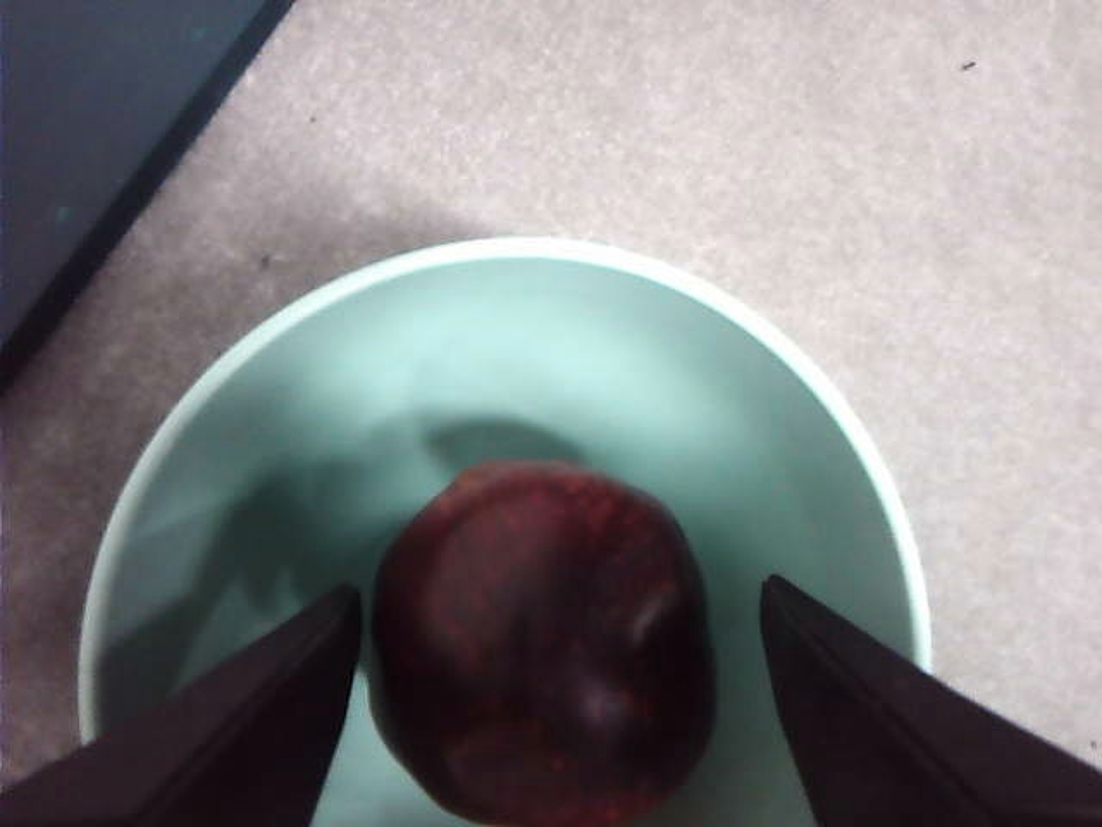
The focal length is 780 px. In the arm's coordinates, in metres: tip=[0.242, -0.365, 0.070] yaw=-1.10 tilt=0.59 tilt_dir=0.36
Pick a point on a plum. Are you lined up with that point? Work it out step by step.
Plum: at (543, 646)
Where the gripper would land: (570, 602)
Offset right in the image: about -0.005 m
Offset up in the image: about -0.005 m
Image right, in the arm's axes = (cos(yaw), sin(yaw)) = (cos(-1.10), sin(-1.10)) = (0.454, -0.891)
Image up, in the arm's axes = (-sin(yaw), cos(yaw)) = (0.891, 0.454)
Move = offset right * image right + offset up * image up = -0.005 * (0.454, -0.891) + (-0.005) * (0.891, 0.454) = (-0.007, 0.002) m
Target = tip + move = (0.242, -0.365) + (-0.007, 0.002) = (0.235, -0.363) m
Length of the move = sqrt((-0.007)^2 + 0.002^2) = 0.007 m
Lined up (within 0.02 m)? 0.007 < 0.02, so yes
